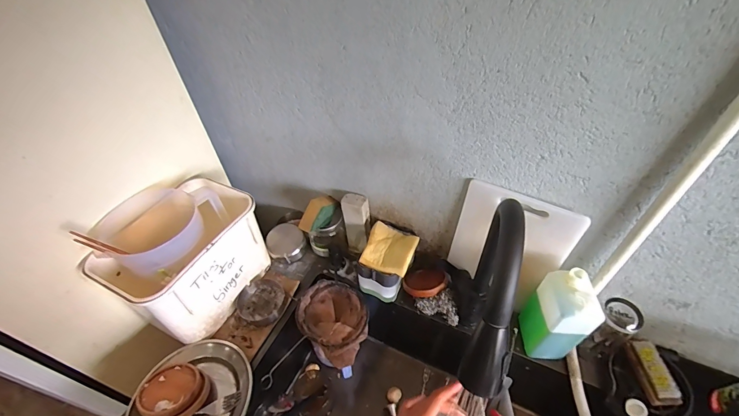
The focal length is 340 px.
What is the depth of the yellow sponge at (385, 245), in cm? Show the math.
Edge pixels: (367, 241), (412, 259)
True size ≈ 10.0 cm
Size in the image = √((412 − 367)² + (259 − 241)²) = 48 px
Depth = focal length × true size / size in the image = 340 × 10.0 / 48 = 70.8 cm
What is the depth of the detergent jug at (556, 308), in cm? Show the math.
Edge pixels: (560, 270), (560, 359)
True size ≈ 16.0 cm
Size in the image = 359 − 270 = 89 px
Depth = focal length × true size / size in the image = 340 × 16.0 / 89 = 61.1 cm
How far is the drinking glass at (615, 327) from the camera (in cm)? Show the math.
Edge pixels: (630, 301), (598, 357)
True size ≈ 11.7 cm
Size in the image = √((630 − 598)² + (357 − 301)²) = 64 px
Depth = focal length × true size / size in the image = 340 × 11.7 / 64 = 62.2 cm
